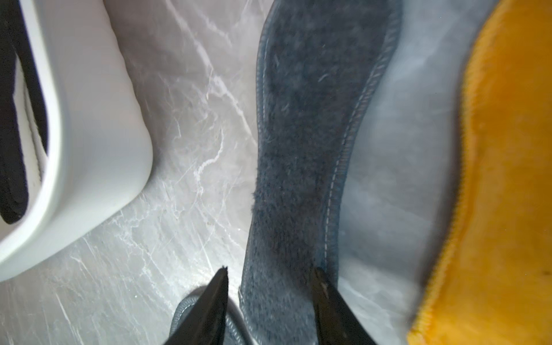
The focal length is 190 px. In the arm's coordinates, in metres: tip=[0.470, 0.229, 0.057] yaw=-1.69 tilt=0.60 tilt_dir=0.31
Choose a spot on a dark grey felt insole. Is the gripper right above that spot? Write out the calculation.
Dark grey felt insole: at (328, 43)
Going straight down, the gripper lands at: (286, 253)
Error right in the image ≈ 0.029 m
Error up in the image ≈ 0.125 m
Image right, in the arm's axes = (cos(yaw), sin(yaw)) = (cos(-1.69), sin(-1.69)) = (-0.119, -0.993)
Image up, in the arm's axes = (-sin(yaw), cos(yaw)) = (0.993, -0.119)
Move = error right * image right + error up * image up = 0.029 * (-0.119, -0.993) + 0.125 * (0.993, -0.119) = (0.121, -0.044) m
New position = tip + move = (0.470, 0.229) + (0.121, -0.044) = (0.591, 0.185) m
Length of the move = sqrt(0.121^2 + (-0.044)^2) = 0.129 m
Lined up (within 0.02 m)? 0.129 >= 0.02, so no
